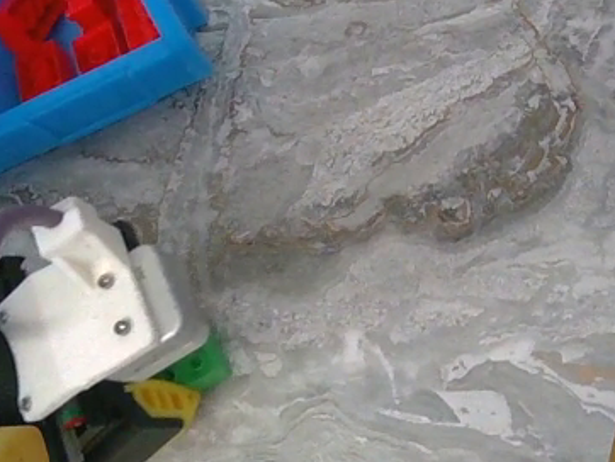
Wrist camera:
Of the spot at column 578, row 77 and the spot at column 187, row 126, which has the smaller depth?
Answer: the spot at column 578, row 77
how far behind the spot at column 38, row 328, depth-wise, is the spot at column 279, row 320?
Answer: 109 mm
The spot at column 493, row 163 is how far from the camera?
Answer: 349 mm
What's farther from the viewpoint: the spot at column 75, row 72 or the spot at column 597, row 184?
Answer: the spot at column 75, row 72
